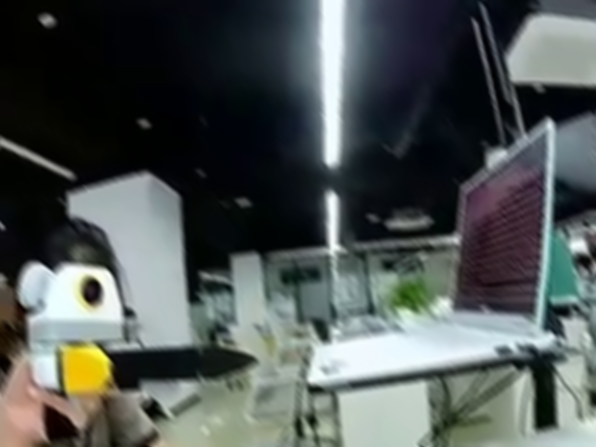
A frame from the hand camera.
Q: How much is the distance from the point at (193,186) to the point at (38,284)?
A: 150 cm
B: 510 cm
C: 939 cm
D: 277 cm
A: B
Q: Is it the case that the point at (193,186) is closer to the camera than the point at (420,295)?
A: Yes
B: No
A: B
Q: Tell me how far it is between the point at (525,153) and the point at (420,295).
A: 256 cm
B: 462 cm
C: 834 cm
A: A
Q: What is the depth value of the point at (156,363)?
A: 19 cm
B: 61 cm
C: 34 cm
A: C
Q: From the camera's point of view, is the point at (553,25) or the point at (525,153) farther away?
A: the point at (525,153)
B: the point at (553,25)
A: B
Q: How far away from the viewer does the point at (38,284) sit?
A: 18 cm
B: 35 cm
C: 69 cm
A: B
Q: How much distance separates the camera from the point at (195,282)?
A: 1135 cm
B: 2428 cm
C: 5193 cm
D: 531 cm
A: D
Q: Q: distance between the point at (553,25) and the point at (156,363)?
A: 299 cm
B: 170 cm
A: A
